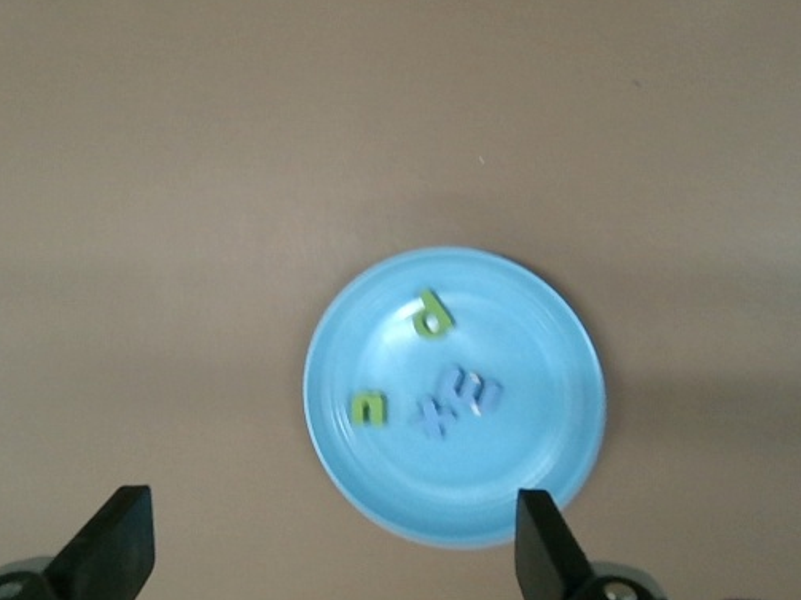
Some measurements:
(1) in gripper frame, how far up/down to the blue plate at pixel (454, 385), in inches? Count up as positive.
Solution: -1.1
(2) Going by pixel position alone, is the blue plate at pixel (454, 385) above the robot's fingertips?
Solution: yes
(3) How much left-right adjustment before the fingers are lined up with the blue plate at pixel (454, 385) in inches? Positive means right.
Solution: 2.6
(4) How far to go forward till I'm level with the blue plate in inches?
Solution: 10.4
